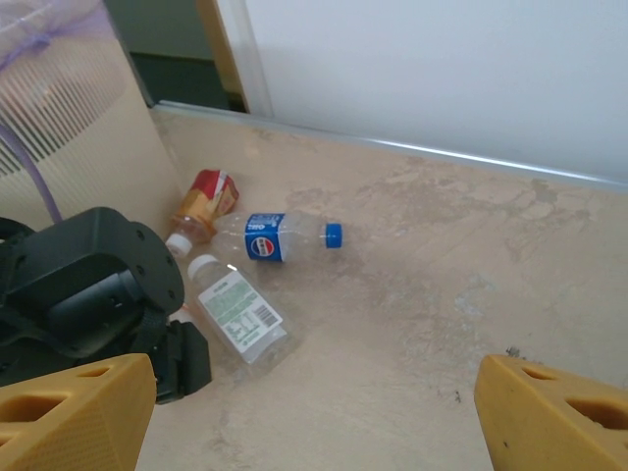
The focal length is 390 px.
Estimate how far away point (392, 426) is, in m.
0.347
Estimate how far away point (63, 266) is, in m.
0.176
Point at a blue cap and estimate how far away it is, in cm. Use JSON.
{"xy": [335, 230], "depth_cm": 46.1}
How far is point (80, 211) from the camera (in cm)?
42.7
